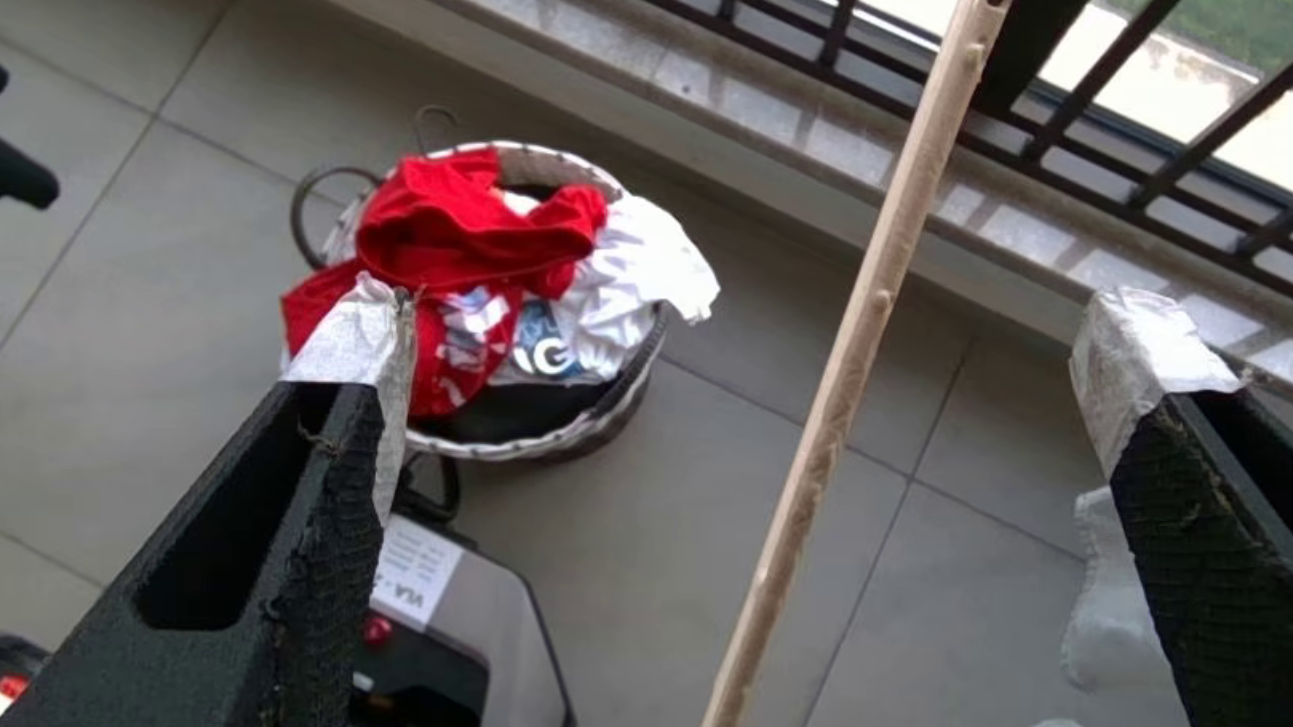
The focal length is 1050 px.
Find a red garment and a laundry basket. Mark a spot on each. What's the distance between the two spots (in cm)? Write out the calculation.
Red garment: at (445, 243), depth ≈ 108.5 cm
Laundry basket: at (544, 424), depth ≈ 111.1 cm
Offset across the image ≈ 21.3 cm
Depth offset = 111.1 - 108.5 = 2.6 cm
Total distance = √(offset across the image² + depth offset²) = √(21.3² + 2.6²) = 21.5 cm
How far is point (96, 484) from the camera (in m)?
1.417
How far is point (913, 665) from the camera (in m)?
1.372
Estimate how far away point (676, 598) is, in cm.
139.4
